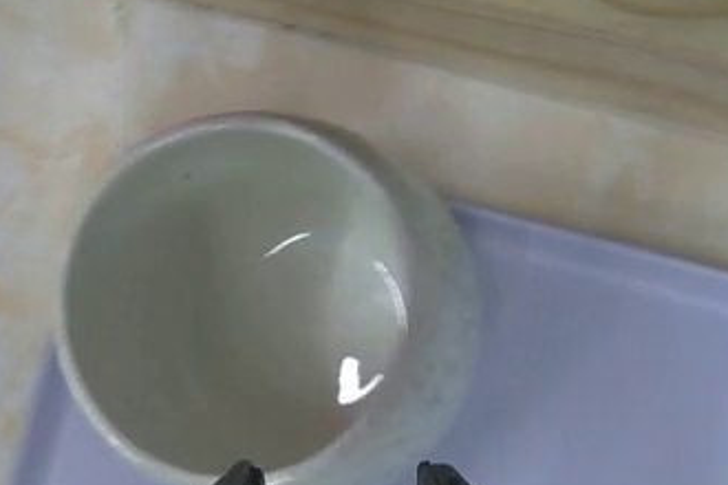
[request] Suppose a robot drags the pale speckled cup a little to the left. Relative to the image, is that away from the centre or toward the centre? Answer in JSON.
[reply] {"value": "away from the centre"}
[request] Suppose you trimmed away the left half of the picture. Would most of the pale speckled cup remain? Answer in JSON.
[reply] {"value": "no"}
